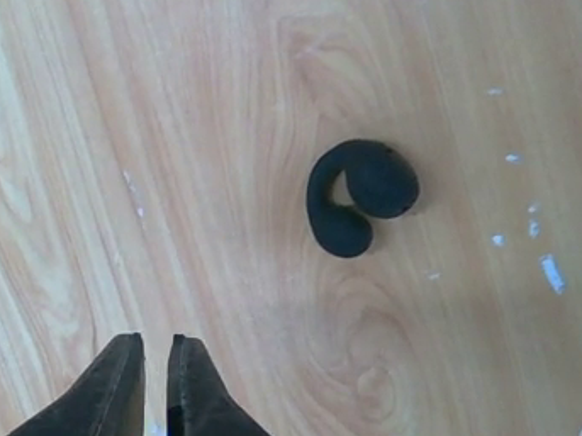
Q1. Pick the farther one: the spot at pixel (528, 78) or the spot at pixel (202, 272). Answer in a sentence.
A1. The spot at pixel (202, 272) is further away.

Q2. Is the spot at pixel (579, 340) or is the spot at pixel (224, 348) the farther one from the camera? Answer in a sentence.
A2. The spot at pixel (224, 348) is the more distant one.

Q3. What's the camera's distance to the spot at pixel (460, 319)? Answer in a sentence.
A3. The camera is 17.6 cm from the spot at pixel (460, 319).

Q4. Depth estimate for the spot at pixel (39, 377), please. Tell me briefly.
A4. Roughly 21.6 cm from the viewpoint.

Q5. please estimate depth for the spot at pixel (65, 282)
Tell me briefly.
A5. Roughly 20.5 cm.

